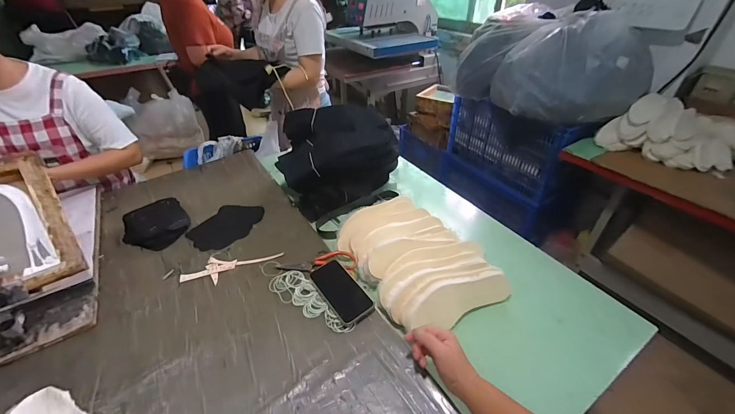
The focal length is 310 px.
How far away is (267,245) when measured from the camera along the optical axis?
0.814m

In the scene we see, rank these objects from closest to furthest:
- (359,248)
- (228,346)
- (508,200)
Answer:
(228,346), (359,248), (508,200)

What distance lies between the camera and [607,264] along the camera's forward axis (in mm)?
1470

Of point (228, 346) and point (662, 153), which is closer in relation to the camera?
point (228, 346)

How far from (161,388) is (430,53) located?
2485mm

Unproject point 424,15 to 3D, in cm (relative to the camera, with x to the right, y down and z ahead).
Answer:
(40.2, -134.3, 220.0)

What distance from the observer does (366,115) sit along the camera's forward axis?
0.893 metres

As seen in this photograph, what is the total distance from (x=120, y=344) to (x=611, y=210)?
180.6cm

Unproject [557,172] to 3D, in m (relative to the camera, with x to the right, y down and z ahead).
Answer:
(0.929, -0.168, 1.535)

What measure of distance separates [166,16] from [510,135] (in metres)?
1.852

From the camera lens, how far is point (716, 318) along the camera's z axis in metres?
1.141

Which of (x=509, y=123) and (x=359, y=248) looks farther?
(x=509, y=123)

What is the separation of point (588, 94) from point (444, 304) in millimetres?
1086

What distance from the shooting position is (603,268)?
1.440 m

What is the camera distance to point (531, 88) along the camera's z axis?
1303 millimetres

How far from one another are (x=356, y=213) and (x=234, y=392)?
493mm

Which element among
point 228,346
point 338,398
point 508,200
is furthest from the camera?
point 508,200

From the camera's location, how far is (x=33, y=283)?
623 millimetres

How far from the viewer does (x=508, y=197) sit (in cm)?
167.2

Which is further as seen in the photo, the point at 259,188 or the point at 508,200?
the point at 508,200

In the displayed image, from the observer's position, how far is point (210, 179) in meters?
1.053

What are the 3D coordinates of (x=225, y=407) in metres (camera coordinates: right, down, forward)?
(-0.240, 0.339, 0.532)

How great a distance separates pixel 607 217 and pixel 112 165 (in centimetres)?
198.3
